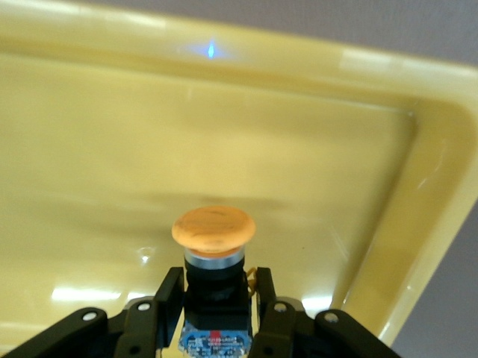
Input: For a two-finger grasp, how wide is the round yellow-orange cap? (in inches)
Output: 1.6 inches
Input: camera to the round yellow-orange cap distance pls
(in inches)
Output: 5.6 inches
